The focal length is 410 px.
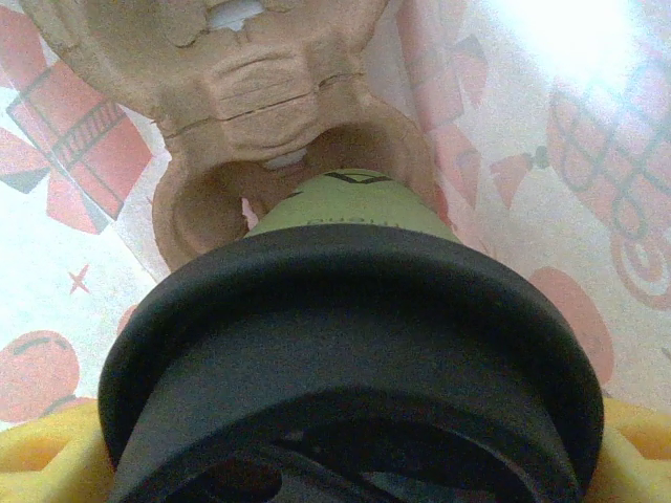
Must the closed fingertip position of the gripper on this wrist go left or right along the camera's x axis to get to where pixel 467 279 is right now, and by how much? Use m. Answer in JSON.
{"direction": "right", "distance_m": 0.017}

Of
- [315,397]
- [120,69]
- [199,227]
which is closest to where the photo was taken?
[315,397]

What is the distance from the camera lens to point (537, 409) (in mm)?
60

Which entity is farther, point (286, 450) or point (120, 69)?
point (120, 69)

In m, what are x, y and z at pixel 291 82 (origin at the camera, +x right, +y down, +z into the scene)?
(-0.016, -0.056, 0.136)

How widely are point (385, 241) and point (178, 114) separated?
0.106m

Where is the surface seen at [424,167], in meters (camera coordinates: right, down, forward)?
(0.036, -0.035, 0.171)

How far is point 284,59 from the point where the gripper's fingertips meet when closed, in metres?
0.107

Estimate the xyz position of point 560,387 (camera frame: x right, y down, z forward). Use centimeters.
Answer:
(3.8, 2.3, 7.0)

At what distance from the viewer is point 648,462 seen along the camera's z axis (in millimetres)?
69

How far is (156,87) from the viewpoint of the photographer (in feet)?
0.426

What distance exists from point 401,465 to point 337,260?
0.129ft

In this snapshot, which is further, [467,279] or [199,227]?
[199,227]

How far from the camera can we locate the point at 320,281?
0.201 feet

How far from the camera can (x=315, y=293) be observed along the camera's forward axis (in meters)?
0.060

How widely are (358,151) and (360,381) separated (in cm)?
13.1

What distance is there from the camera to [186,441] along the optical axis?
0.051 meters

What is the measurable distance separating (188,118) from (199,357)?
4.00 inches

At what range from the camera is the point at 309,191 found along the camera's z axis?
4.31 inches

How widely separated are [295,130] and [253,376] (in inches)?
4.23

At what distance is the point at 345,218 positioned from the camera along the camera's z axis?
8.0 centimetres

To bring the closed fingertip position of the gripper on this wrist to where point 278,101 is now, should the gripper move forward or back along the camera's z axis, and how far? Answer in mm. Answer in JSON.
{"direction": "forward", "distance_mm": 45}

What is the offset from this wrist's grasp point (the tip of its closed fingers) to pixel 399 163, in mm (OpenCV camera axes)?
(24, -71, 74)

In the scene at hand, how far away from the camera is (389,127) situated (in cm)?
15.6

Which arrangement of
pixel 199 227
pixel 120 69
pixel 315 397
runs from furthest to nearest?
pixel 199 227, pixel 120 69, pixel 315 397

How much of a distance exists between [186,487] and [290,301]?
33 mm

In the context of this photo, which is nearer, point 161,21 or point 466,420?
point 466,420
